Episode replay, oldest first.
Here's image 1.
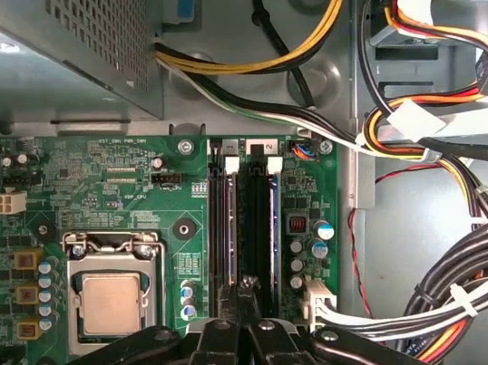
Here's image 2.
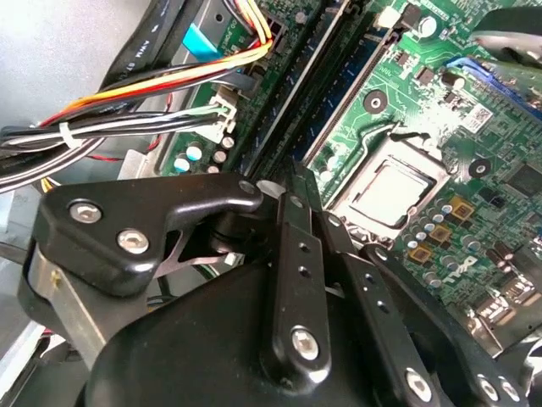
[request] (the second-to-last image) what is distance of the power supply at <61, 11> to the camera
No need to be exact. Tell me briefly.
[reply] Depth: 3in.
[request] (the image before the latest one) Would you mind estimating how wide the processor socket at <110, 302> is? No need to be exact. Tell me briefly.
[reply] roughly 1in
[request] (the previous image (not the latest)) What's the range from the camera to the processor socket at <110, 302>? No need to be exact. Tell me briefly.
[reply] About 7in from the camera.
